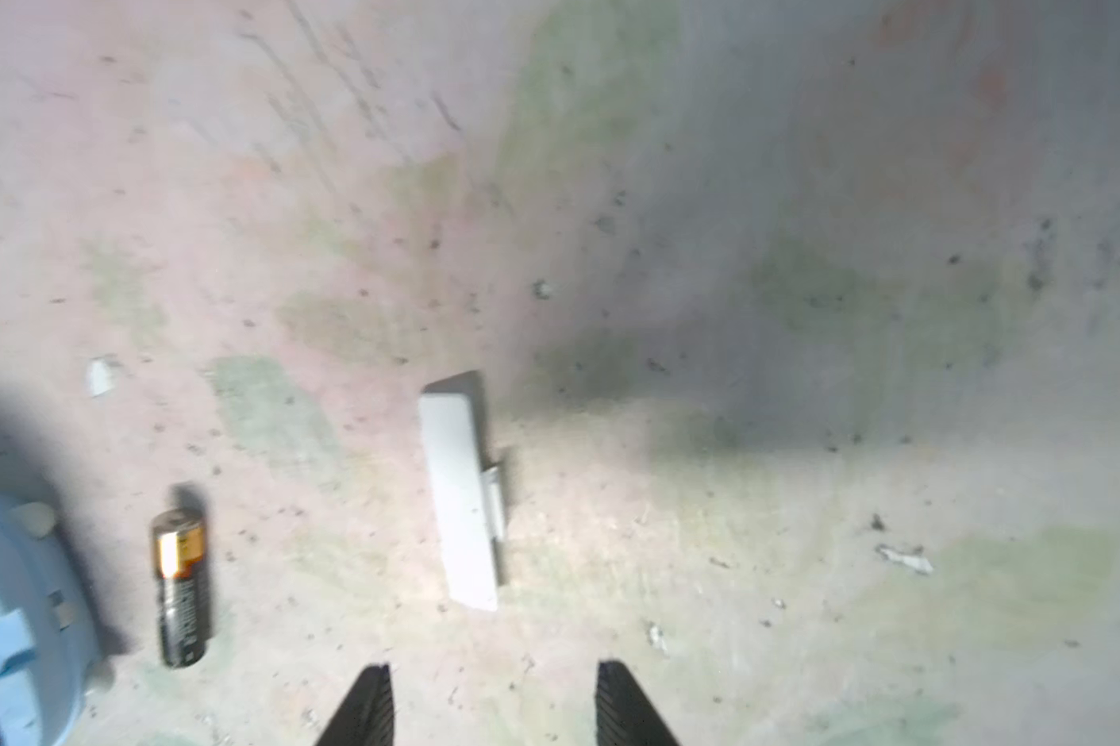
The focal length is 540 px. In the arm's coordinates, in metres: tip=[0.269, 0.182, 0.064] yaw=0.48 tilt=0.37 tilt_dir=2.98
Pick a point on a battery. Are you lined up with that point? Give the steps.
Battery: pixel (182, 589)
Going straight down, the gripper lands at: (543, 536)
Offset right in the picture ≈ -0.112 m
Offset up in the picture ≈ -0.029 m
Picture right, in the arm's axes = (cos(yaw), sin(yaw)) = (cos(0.48), sin(0.48)) = (0.887, 0.462)
Picture up, in the arm's axes = (-sin(yaw), cos(yaw)) = (-0.462, 0.887)
Move = offset right × picture right + offset up × picture up = -0.112 × (0.887, 0.462) + (-0.029) × (-0.462, 0.887) = (-0.086, -0.077) m
Target = tip + move = (0.269, 0.182) + (-0.086, -0.077) = (0.183, 0.105) m
Length of the move = √((-0.086)² + (-0.077)²) = 0.115 m
Lined up (within 0.02 m)? 0.115 ≥ 0.02, so no
